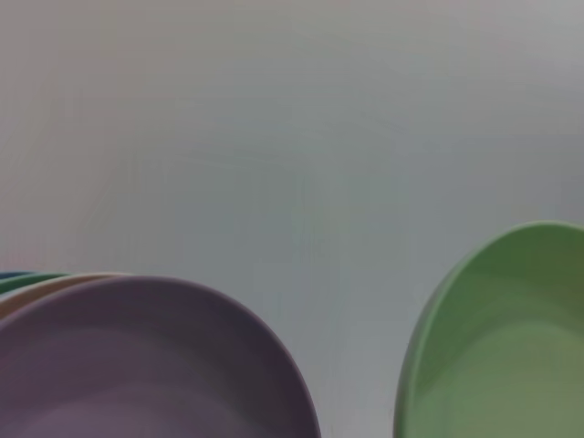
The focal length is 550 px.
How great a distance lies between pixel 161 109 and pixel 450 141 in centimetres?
26.3

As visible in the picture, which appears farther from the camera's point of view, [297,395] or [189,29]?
[189,29]

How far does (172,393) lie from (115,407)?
0.087ft

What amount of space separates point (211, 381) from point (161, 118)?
0.713 feet

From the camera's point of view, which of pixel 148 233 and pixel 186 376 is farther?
pixel 148 233

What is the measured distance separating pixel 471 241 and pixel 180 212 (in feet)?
0.912

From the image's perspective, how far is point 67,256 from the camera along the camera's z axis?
0.395 m

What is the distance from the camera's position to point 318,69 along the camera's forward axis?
461mm

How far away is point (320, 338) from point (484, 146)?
23.8 centimetres

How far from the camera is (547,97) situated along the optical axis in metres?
0.552

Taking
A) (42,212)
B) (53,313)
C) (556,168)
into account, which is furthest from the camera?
(556,168)

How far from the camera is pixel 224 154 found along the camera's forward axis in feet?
1.424

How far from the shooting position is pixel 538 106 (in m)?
0.549

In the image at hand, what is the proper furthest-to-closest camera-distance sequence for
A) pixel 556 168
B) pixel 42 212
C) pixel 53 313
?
pixel 556 168, pixel 42 212, pixel 53 313

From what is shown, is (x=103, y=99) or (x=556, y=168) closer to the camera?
(x=103, y=99)

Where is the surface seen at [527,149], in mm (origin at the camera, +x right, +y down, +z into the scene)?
(236, -71, 548)

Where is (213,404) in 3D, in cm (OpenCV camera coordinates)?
(-3.6, 9.0, 27.4)

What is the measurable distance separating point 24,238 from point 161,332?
179 millimetres

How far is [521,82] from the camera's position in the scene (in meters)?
0.540

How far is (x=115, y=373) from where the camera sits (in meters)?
0.251

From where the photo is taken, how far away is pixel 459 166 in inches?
20.47

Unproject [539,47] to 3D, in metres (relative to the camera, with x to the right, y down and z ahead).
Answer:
(0.247, -0.169, 0.547)

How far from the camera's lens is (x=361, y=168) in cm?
48.2
